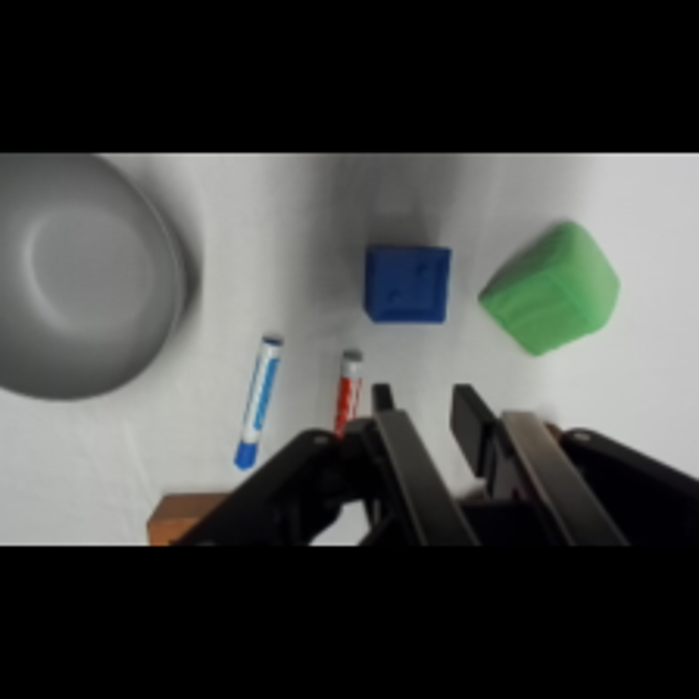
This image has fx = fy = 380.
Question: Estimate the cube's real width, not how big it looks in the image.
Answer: ~61 millimeters

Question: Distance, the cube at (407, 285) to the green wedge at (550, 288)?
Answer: ~121 millimeters

